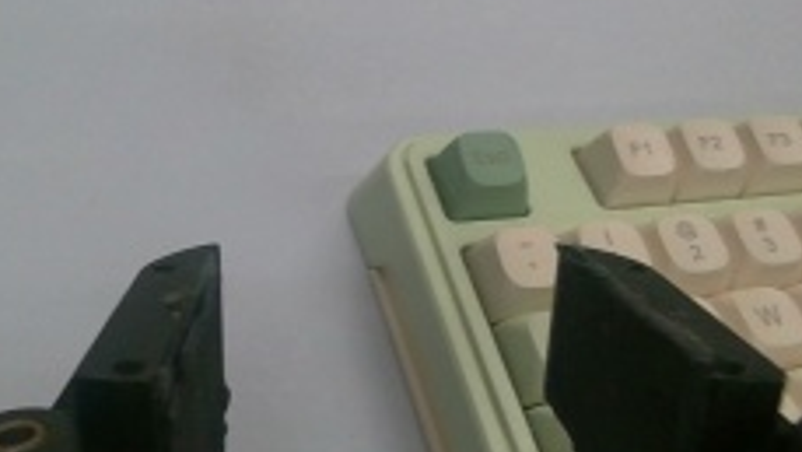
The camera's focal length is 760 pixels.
A grasp on the green Esc key at (478, 176) requires a jaw opening of about 2 cm.
The green Esc key at (478, 176) is at a depth of 16 cm.
